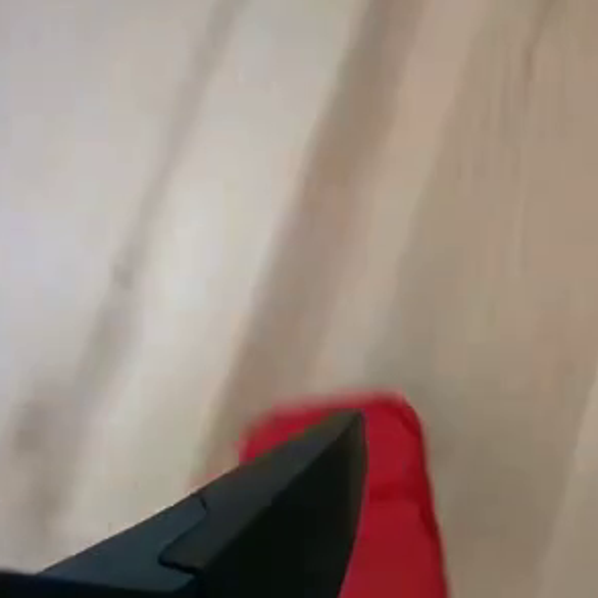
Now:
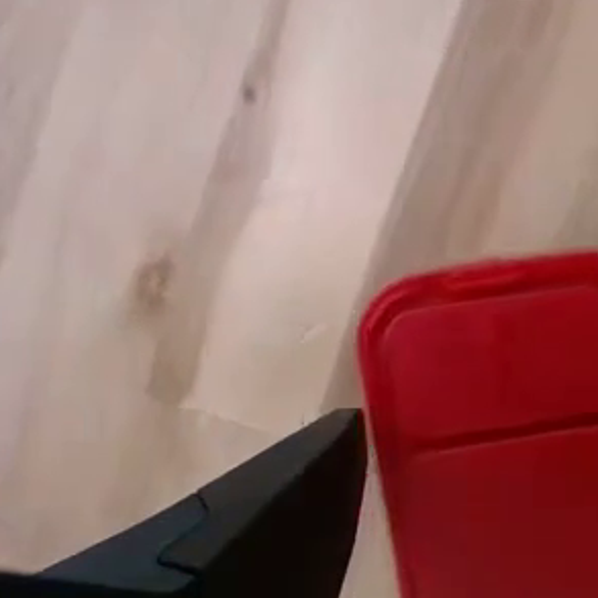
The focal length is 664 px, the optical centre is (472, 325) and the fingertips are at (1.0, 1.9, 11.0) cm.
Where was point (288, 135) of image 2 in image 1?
[159, 304]
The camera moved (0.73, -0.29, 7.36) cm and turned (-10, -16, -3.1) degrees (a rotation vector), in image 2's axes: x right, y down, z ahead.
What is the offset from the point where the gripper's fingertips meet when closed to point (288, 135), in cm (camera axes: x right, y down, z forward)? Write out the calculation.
Same point in image 1: (159, 304)
Lens distortion: small
With the camera's turn undone = (159, 304) rotated by (10, 16, 3.1) degrees = (365, 181)
Shift in x = 365 - 288 = 77 px
Pixels from centre = 365 - 472 = -107 px
Depth = (focal length · move right - pixels from centre · move ahead) / shift = (664 · 0.73 - (-107) · 7.36) / 77 = (484.72 - (-787.52)) / 77 = 1272.24 / 77 = 16.5 cm
Right of the camera = (x - centre x) · depth / focal length = (288 - 472) · 16.5 / 664 = -4.6 cm
Down from the camera = (y - centre y) · depth / focal length = (135 - 325) · 16.5 / 664 = -4.7 cm
From the fingertips = (right, down, depth) - fingertips = (-4.6, -4.7, 16.5) - (1.0, 1.9, 11.0) = (-5.6, -6.6, 5.5) cm
Between the fingers? no
